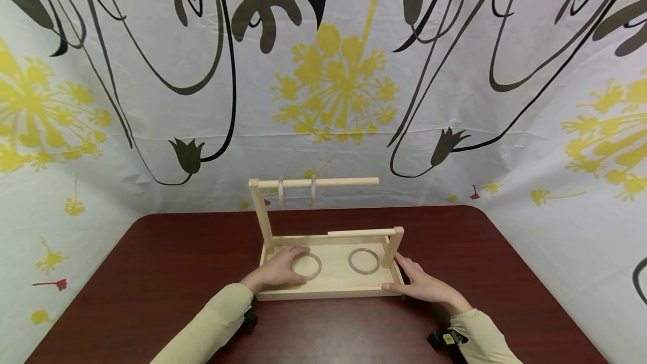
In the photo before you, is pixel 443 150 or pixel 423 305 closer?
pixel 423 305

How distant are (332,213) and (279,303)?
314 mm

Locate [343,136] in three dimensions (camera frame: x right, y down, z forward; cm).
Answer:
(5.5, -11.0, 53.0)

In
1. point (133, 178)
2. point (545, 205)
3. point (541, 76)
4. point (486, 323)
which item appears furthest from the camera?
point (133, 178)

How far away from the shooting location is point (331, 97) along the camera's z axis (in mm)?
468

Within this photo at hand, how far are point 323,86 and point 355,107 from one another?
0.260 ft

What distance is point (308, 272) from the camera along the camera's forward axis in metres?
0.545

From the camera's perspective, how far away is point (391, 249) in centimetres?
51.2

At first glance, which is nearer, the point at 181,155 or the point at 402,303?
the point at 402,303

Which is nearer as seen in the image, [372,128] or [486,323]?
[486,323]

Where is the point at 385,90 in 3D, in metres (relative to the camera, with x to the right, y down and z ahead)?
(0.129, -0.193, 0.461)

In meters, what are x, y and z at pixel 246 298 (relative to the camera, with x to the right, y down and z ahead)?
(-0.122, 0.220, 0.408)

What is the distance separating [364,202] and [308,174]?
0.216 metres

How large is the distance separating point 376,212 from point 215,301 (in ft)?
1.644

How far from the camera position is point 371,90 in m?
0.460

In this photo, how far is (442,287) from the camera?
435mm

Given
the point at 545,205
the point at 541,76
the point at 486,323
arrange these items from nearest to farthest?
1. the point at 486,323
2. the point at 541,76
3. the point at 545,205

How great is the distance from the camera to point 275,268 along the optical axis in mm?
464

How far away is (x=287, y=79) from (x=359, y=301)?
50.2cm

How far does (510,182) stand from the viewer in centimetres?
59.8

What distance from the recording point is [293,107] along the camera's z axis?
480 millimetres

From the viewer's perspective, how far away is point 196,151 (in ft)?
1.778

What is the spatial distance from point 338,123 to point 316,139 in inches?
2.44
